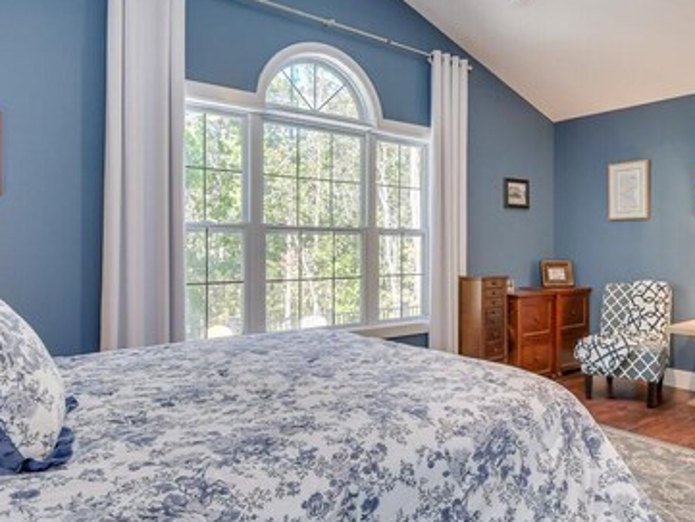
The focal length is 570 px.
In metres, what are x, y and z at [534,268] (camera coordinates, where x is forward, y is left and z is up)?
(5.32, -1.83, -0.08)

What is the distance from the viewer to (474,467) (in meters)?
1.36

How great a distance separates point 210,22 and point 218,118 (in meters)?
0.57

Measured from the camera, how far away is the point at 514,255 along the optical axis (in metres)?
5.16

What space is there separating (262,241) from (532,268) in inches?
108

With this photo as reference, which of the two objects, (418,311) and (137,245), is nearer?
(137,245)

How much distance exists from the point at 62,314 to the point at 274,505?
2.48 meters

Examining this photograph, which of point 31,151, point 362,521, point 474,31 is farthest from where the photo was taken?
point 474,31

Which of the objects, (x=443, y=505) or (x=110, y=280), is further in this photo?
(x=110, y=280)

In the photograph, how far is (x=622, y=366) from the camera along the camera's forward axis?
3.99 m

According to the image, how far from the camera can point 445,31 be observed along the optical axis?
4.64m

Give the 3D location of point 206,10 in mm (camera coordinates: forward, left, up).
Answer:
(3566, 825, 1523)

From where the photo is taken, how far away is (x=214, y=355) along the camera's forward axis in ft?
7.41

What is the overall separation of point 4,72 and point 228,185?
1232 mm

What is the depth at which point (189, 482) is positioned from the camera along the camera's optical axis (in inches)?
43.5

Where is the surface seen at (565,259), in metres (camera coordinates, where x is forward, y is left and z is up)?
(5.39, -2.18, 0.02)

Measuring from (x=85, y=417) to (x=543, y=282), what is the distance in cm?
444

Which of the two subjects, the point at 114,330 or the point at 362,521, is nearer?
the point at 362,521

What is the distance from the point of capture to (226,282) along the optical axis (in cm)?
376

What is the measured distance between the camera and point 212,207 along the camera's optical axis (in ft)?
12.1

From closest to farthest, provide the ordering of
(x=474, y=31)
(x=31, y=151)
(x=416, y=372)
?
(x=416, y=372), (x=31, y=151), (x=474, y=31)

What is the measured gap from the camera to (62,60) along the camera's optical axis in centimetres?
315

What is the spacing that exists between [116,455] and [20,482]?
0.16 meters
